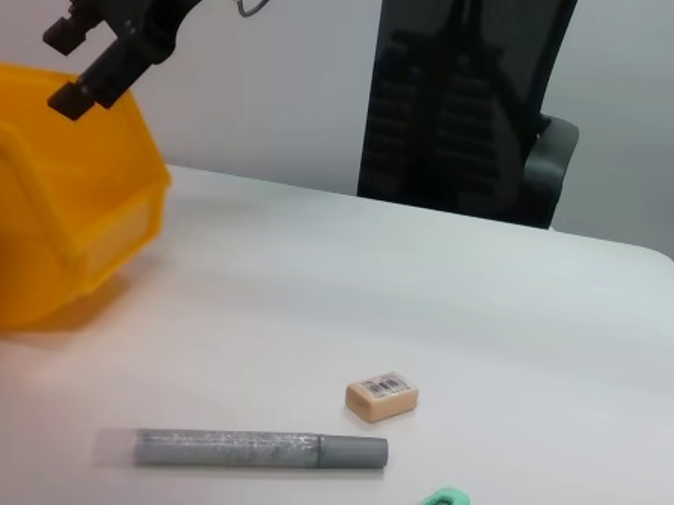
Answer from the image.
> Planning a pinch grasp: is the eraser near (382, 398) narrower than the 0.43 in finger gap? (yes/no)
no
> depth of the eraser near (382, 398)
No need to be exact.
The distance between the camera and the eraser near (382, 398) comes out to 18 in.
